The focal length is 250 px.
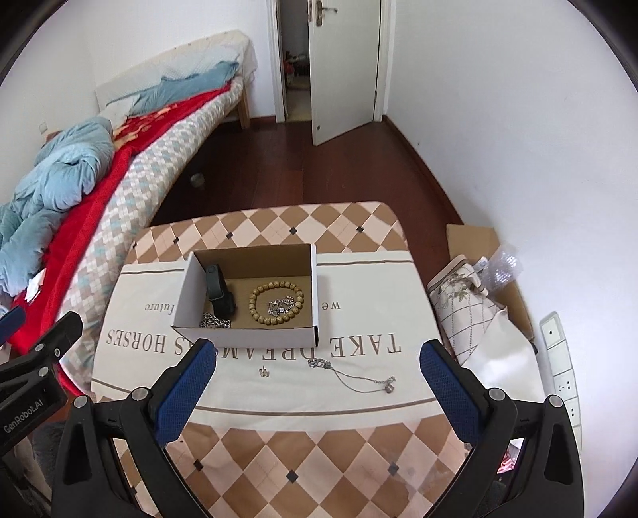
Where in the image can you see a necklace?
(354, 381)

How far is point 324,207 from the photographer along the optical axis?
0.475m

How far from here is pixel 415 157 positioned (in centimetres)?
140.2

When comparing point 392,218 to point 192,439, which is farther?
point 392,218

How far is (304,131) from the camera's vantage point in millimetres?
1727

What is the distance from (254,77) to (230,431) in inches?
86.64

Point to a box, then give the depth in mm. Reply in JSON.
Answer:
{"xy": [247, 318], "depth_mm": 339}

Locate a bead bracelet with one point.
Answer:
(276, 304)

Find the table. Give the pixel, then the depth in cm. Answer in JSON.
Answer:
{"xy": [278, 458], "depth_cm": 22.8}

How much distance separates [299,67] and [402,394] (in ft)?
15.709

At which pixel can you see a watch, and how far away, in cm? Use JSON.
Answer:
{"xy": [219, 293], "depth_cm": 31.1}

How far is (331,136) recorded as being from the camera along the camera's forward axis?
5.277 feet

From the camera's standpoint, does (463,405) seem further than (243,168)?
No

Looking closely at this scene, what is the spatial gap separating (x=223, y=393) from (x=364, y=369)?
186mm

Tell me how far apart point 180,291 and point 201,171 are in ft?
4.801

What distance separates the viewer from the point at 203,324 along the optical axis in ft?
1.077

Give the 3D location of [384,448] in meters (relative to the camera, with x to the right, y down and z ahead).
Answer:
(0.081, 0.215, 0.232)

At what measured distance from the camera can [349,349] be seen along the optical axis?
1.017 ft

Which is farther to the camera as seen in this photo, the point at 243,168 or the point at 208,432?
the point at 243,168

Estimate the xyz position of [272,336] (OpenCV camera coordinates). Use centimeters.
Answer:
(-5.1, 7.6, 27.4)

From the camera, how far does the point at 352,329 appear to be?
32.8cm

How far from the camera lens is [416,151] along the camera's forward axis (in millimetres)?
1386

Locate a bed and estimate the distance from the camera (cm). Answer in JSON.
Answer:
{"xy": [131, 167], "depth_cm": 59.3}
